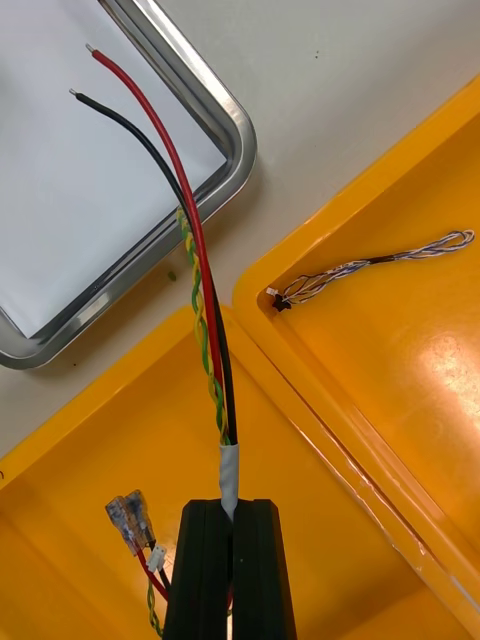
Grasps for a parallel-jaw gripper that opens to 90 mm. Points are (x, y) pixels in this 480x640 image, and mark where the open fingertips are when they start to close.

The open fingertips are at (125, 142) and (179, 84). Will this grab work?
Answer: Yes

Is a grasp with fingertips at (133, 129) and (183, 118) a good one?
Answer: Yes

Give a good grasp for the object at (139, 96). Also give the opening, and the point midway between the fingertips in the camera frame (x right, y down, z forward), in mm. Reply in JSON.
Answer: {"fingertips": [[131, 122], [165, 94]], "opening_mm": 28, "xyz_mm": [-53, -134, 249]}

